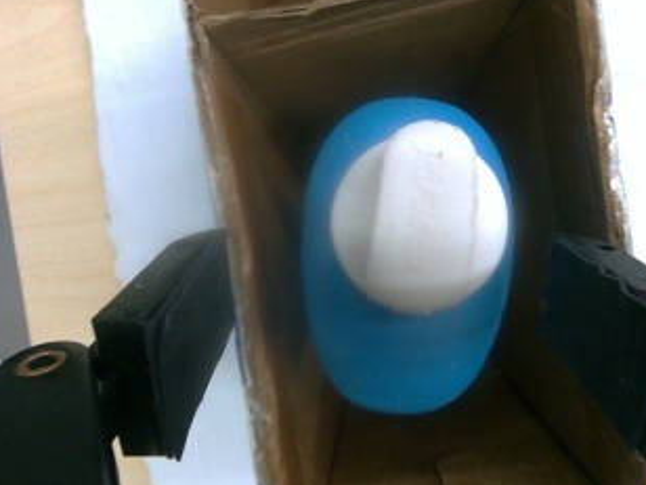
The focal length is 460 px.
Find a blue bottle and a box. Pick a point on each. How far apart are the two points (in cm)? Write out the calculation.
Blue bottle: pixel (407, 196), depth: about 8.0 cm
Box: pixel (303, 55), depth: about 13.6 cm
Difference across the image: about 5.3 cm
Depth difference = 13.6 - 8.0 = 5.6 cm
Distance = sqrt(difference across the image^2 + depth difference^2) = sqrt(5.3^2 + 5.6^2) = 7.7 cm
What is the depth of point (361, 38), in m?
0.135
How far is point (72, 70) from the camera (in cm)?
30.7
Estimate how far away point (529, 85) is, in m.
0.142
